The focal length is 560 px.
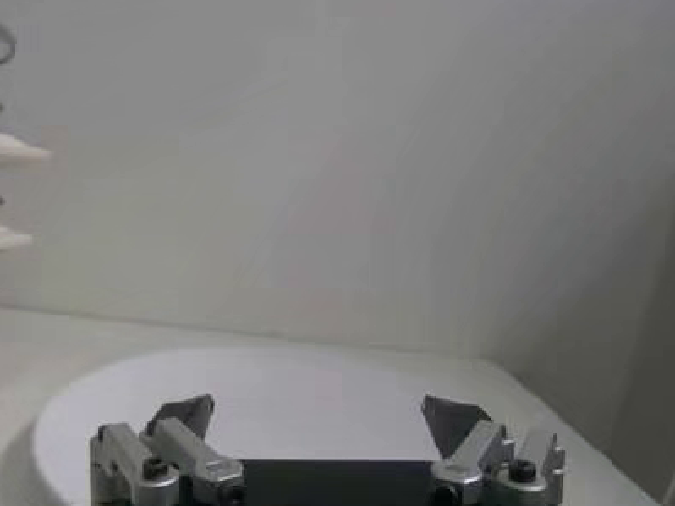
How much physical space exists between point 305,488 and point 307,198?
0.511 metres

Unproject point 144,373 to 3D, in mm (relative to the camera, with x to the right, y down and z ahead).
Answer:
(-153, 95, 425)

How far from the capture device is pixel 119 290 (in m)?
0.637

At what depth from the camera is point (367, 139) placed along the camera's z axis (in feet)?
2.098

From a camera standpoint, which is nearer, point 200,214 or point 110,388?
point 110,388

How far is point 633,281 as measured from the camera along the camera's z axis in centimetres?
70.0

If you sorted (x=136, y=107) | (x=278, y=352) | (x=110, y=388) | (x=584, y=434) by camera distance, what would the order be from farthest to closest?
(x=584, y=434)
(x=136, y=107)
(x=278, y=352)
(x=110, y=388)

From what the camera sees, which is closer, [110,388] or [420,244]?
[110,388]

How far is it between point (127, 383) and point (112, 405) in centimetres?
3.4

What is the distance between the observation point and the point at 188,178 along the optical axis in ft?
2.055

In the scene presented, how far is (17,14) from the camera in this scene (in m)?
0.587

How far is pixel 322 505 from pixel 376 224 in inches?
20.73

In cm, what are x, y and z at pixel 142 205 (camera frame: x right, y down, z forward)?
(-22.5, -5.5, 62.5)

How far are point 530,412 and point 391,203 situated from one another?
0.880 ft

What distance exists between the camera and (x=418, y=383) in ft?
1.870

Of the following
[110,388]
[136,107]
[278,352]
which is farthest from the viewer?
[136,107]

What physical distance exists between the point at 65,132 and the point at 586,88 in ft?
1.939

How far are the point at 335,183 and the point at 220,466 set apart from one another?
51.9 cm

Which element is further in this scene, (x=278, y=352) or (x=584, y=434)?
(x=584, y=434)

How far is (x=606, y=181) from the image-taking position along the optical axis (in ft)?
2.218

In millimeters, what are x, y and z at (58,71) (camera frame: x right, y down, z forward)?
(-312, -202, 601)

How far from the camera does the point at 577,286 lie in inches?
27.35

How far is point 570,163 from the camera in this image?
0.668m
